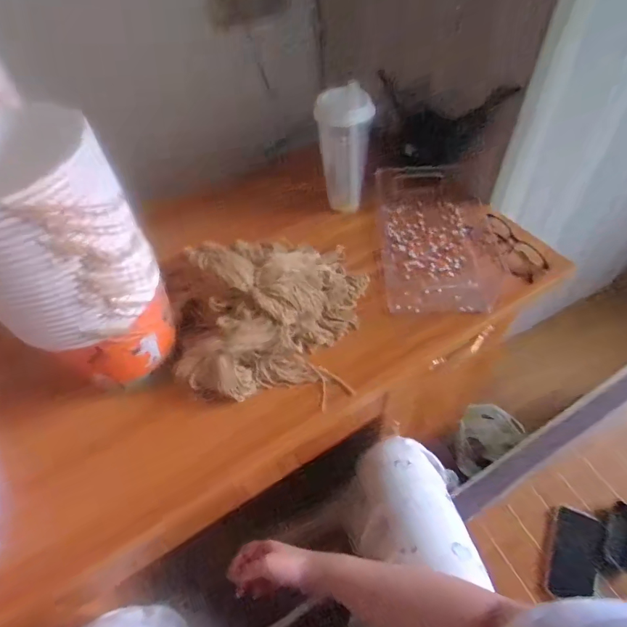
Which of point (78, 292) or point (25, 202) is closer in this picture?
point (25, 202)

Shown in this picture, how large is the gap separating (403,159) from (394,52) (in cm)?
16.5

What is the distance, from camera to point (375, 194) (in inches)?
28.60

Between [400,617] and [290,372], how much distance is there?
1.082 ft

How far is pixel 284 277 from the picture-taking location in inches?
21.37

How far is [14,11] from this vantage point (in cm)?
59.5

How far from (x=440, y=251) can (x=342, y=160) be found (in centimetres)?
21.5

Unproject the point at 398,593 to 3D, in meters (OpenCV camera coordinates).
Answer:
(0.106, 0.349, 0.512)

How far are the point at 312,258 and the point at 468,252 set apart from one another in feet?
0.877

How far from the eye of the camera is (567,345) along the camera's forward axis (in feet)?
2.834

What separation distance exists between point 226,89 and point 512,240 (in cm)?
52.4

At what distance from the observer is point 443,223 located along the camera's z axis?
69.0 cm

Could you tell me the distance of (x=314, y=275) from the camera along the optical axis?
0.578m

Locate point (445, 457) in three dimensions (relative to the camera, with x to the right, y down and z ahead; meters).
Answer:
(0.363, 0.395, 1.125)

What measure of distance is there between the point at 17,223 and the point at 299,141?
46.9 cm

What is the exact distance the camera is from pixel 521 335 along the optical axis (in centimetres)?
93.0

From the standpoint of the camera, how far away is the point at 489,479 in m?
1.148

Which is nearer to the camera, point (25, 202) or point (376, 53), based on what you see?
point (25, 202)

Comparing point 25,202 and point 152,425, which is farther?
point 152,425

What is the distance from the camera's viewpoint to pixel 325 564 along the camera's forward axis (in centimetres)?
55.0

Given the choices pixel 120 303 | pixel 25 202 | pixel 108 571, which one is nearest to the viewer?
pixel 25 202

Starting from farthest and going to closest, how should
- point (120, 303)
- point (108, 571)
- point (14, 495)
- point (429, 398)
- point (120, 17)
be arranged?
point (429, 398) → point (120, 17) → point (108, 571) → point (14, 495) → point (120, 303)

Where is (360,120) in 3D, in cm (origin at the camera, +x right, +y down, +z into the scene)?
(7.0, -28.9, 61.2)
